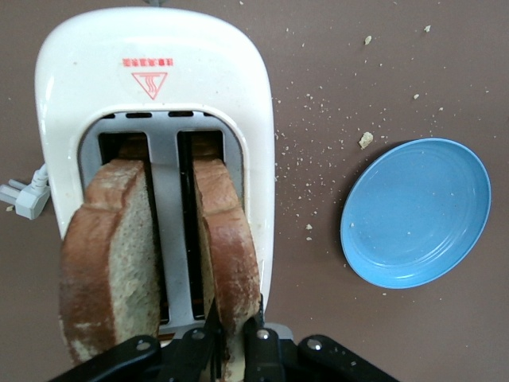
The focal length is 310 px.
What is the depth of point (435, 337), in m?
0.481
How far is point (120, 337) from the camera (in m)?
0.126
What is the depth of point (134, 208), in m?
0.152
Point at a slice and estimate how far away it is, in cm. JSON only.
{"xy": [108, 278], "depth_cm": 11.7}
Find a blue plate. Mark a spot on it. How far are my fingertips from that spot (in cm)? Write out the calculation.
Where the fingertips would meet: at (237, 311), depth: about 16.4 cm
Blue plate: at (416, 211), depth: about 39.3 cm
Ahead = object depth - fingertip depth = 39.3 - 16.4 = 22.9 cm
Right of the fingertips: about 21.4 cm
Down from the fingertips: about -4.1 cm
Straight-line distance = sqrt(ahead^2 + right^2 + down^2) = sqrt(22.9^2 + 21.4^2 + (-4.1)^2) = 31.6 cm
